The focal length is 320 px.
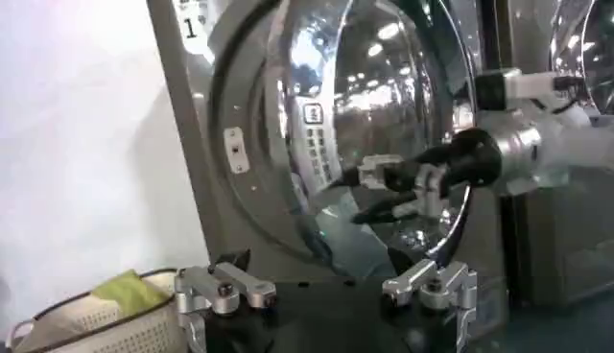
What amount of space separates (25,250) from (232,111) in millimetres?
1109

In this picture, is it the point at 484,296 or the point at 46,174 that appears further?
the point at 46,174

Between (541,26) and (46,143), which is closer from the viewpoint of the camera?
(541,26)

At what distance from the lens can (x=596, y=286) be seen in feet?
2.594

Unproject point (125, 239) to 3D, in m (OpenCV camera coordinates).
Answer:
(-0.708, 0.228, 1.222)

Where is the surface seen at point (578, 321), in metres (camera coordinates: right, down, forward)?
(0.650, 0.339, 0.757)

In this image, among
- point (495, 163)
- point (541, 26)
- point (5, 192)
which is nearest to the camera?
point (495, 163)

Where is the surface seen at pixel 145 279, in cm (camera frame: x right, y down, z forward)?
(-50.6, 30.9, 98.1)

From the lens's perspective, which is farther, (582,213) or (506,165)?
(582,213)

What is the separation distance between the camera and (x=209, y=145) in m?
0.568

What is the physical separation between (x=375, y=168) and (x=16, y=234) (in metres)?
1.354

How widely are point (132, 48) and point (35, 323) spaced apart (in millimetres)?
941

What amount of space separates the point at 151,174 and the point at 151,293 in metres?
0.486

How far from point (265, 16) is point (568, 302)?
965mm

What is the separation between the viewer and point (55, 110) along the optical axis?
3.686ft

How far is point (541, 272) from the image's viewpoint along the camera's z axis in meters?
0.771

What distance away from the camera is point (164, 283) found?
0.977 meters

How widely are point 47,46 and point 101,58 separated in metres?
0.163

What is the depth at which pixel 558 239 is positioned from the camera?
749 mm

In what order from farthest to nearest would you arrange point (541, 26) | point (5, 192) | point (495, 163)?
point (5, 192) > point (541, 26) > point (495, 163)

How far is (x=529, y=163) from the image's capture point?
0.358 m

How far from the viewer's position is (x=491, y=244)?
0.735 meters

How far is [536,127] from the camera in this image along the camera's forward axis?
0.353 meters
